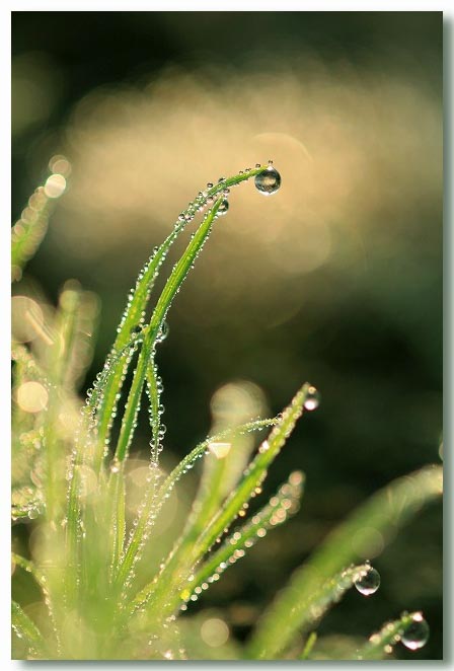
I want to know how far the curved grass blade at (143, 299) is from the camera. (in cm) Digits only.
10.6

